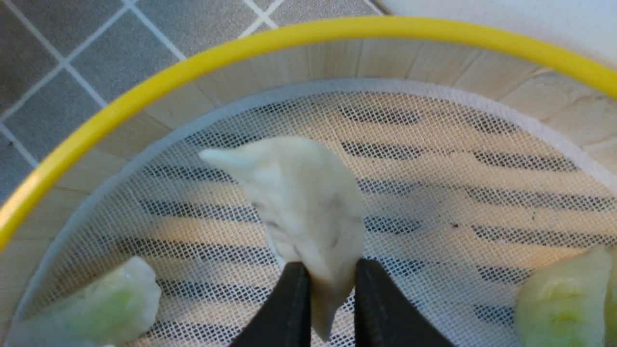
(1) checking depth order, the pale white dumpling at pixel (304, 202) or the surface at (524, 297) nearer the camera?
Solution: the pale white dumpling at pixel (304, 202)
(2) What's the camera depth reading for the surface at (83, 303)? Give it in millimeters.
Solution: 140 mm
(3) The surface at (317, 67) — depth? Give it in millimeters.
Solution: 150 mm
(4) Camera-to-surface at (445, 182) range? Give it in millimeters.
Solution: 159 mm
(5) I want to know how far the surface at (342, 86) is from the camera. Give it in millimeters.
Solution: 163 mm
